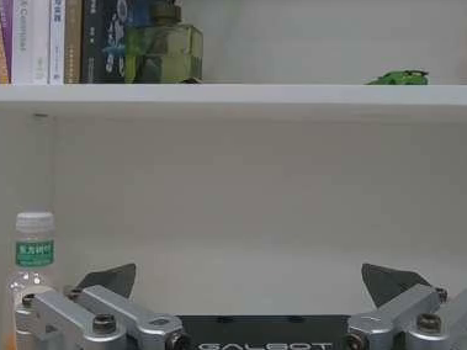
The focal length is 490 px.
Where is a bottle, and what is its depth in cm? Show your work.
Location: (164, 49)
Edge pixels: (126, 43), (202, 43)
Span in the image = 202 - 126 = 76 px
True span ≈ 9.5 cm
Depth = focal length * true span / span in the image = 490 * 9.5 / 76 = 61.2 cm
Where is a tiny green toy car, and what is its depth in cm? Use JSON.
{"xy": [413, 75], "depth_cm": 48.9}
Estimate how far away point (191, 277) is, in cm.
72.1
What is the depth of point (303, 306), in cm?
69.4
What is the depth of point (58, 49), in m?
0.560
